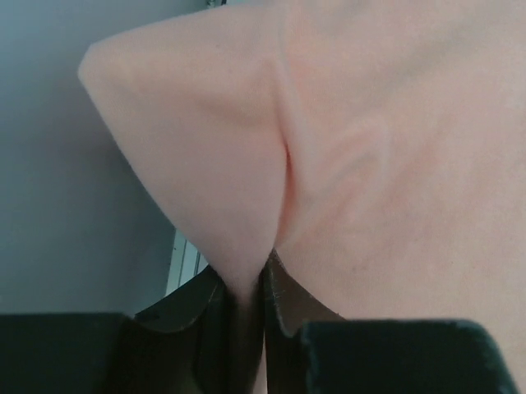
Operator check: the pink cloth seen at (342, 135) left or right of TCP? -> Right.
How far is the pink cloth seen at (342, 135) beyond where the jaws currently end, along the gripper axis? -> Roughly 4.0 centimetres.
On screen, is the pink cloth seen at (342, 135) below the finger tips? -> No.
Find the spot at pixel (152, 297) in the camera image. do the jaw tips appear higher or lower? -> Higher.
